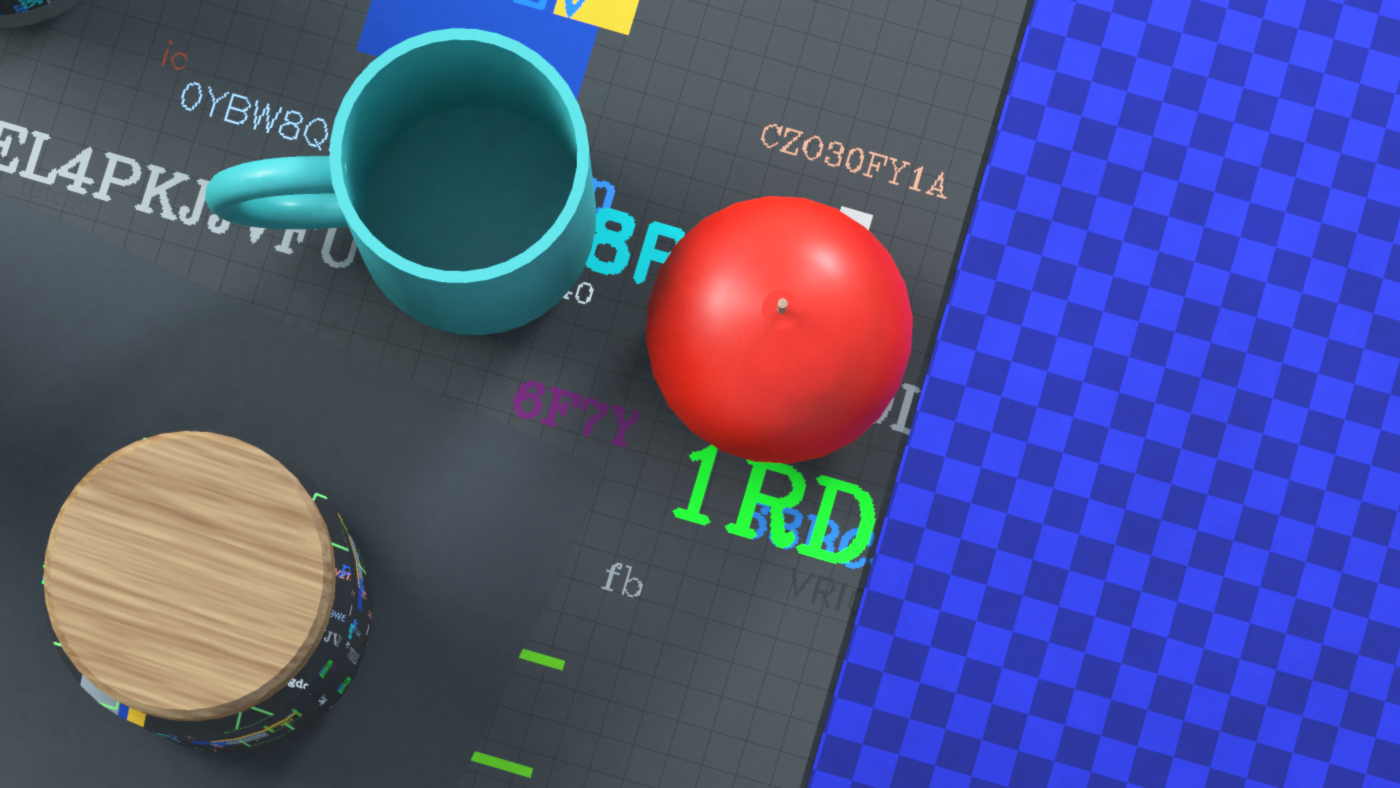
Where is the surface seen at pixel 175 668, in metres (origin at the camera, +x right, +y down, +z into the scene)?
(-0.132, 0.069, 1.040)

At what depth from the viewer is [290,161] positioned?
1.087 metres

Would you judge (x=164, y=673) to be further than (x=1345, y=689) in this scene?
No

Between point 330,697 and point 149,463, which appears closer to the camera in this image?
point 149,463

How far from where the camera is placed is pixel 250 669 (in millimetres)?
1040

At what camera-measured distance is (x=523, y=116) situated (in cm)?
116.1

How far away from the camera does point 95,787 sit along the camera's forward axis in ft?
3.731

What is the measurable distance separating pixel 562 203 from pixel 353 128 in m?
0.085

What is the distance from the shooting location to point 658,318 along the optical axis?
110.8cm

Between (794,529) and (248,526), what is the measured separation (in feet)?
0.572

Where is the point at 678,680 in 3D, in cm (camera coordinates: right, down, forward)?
(-0.6, 7.9, 114.2)

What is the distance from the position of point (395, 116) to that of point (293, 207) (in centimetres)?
3.8

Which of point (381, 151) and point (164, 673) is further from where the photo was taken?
point (381, 151)

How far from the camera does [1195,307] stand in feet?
6.857

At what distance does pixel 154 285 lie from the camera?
115.8 centimetres

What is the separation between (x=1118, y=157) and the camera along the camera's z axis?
6.893 ft

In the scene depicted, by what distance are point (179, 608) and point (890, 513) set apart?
1.057 meters
